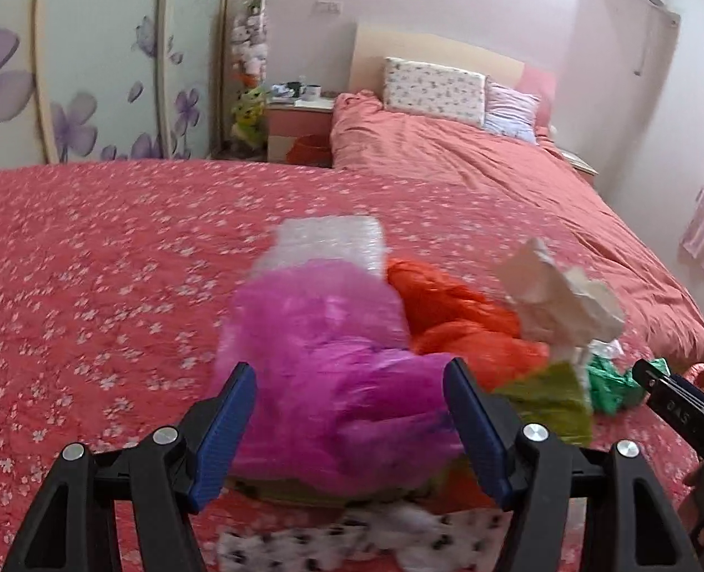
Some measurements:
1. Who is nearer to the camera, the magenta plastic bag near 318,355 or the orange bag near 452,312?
The magenta plastic bag
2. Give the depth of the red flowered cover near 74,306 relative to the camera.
216 millimeters
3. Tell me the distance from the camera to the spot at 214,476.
70 millimeters
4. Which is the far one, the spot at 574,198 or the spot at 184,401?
The spot at 574,198
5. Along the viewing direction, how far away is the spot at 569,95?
2005 millimeters
